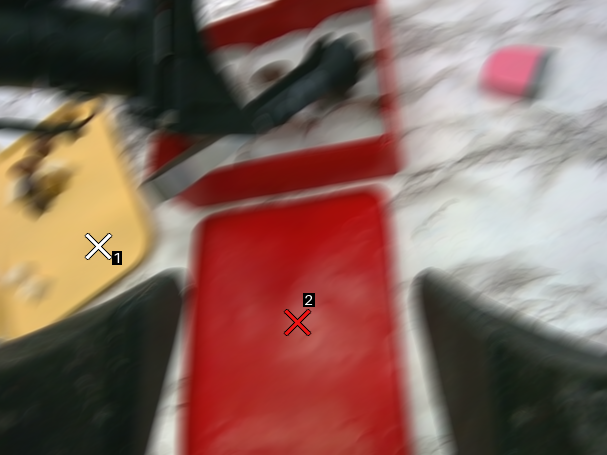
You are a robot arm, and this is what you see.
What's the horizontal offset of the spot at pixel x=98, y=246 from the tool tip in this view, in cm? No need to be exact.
25 centimeters to the left.
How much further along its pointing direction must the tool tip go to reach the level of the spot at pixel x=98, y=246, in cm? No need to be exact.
The spot at pixel x=98, y=246: 22 centimeters.
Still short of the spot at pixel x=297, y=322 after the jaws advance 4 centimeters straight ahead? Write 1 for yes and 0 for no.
1
